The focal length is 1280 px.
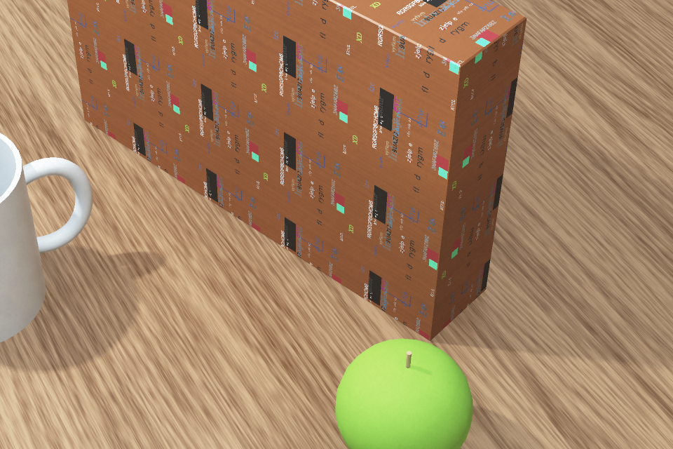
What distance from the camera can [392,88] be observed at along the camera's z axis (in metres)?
0.64

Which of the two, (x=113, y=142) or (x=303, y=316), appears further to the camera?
(x=113, y=142)

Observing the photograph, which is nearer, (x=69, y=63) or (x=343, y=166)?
(x=343, y=166)

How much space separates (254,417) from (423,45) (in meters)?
0.22

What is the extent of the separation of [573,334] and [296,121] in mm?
201

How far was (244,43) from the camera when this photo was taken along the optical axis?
70.0cm

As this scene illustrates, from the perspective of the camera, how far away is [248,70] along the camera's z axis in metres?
0.71

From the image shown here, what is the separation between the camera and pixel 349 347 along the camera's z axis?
0.73m

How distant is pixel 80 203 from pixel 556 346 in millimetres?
285

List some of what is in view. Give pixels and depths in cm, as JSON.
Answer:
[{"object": "box", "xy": [324, 128], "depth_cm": 69.2}]

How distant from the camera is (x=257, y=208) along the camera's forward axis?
0.78 metres

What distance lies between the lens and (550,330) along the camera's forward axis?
2.430 feet

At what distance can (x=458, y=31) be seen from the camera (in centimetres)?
61.6

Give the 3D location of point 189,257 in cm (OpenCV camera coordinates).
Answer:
(-8.9, 2.0, 77.6)

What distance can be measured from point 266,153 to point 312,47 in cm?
9.8

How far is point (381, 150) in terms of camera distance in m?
0.67

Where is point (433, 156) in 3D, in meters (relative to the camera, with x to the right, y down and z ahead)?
(0.049, -0.034, 0.644)

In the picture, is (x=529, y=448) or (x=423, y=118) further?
(x=529, y=448)
